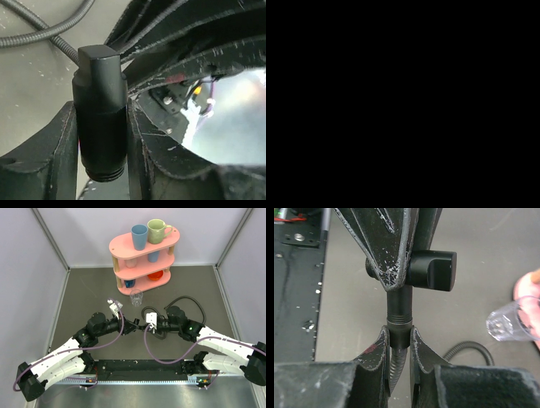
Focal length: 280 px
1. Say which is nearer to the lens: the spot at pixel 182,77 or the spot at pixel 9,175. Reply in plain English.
The spot at pixel 9,175 is closer to the camera.
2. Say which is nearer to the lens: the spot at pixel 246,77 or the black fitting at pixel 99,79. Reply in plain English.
The black fitting at pixel 99,79 is closer to the camera.
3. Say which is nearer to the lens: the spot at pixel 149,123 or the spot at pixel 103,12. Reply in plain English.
The spot at pixel 149,123 is closer to the camera.
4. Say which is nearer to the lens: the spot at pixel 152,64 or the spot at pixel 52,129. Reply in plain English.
The spot at pixel 52,129 is closer to the camera.
